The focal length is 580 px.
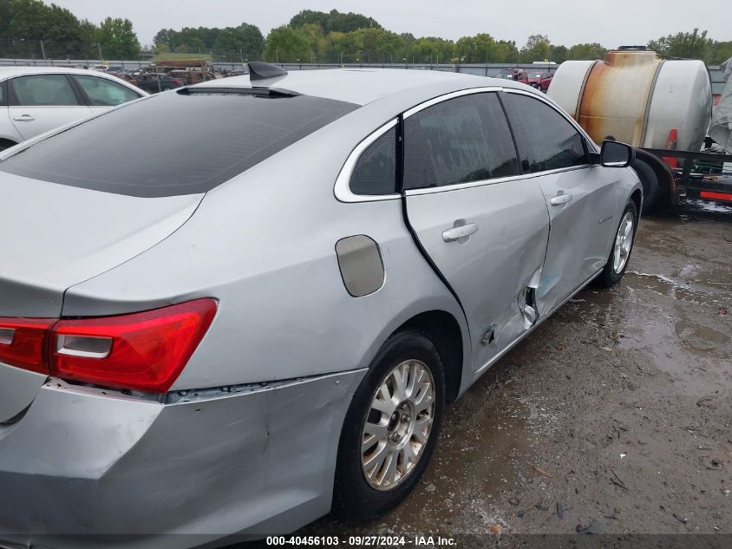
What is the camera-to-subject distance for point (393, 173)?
220cm

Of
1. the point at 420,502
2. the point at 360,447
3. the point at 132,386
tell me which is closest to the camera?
the point at 132,386

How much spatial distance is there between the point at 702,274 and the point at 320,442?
493cm

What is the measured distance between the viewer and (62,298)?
142 cm

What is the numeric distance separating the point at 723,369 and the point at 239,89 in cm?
331

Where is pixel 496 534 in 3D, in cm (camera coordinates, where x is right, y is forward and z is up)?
(51, 226, -102)

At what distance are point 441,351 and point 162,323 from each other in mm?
1328

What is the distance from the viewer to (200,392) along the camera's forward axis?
4.86 ft

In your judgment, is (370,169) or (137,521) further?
(370,169)

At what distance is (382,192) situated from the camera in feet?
6.95

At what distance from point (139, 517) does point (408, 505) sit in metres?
1.26

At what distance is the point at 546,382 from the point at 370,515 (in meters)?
1.66

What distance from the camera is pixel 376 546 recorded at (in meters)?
2.19

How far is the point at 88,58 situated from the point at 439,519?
1672 inches

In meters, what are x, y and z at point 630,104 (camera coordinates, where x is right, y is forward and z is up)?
(3.45, 7.54, 2.22)

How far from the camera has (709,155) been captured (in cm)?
696

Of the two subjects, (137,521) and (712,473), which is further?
(712,473)

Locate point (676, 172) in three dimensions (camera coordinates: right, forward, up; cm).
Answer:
(397, 737, 131)

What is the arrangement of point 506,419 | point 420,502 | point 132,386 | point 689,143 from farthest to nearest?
point 689,143 > point 506,419 > point 420,502 > point 132,386

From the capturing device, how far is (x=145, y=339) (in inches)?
56.2

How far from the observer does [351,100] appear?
2.33m

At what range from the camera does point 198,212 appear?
1671 mm
